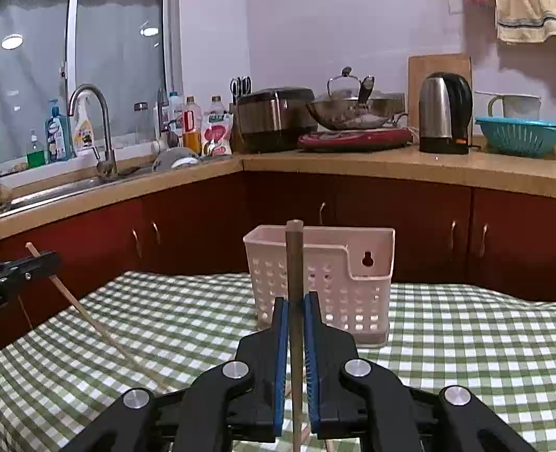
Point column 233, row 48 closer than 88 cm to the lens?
No

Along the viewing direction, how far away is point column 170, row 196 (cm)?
88 cm

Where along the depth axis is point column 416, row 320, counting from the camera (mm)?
423 mm

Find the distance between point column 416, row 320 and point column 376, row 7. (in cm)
126 cm

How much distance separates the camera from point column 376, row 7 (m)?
1.07 m

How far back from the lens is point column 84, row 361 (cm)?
39 cm

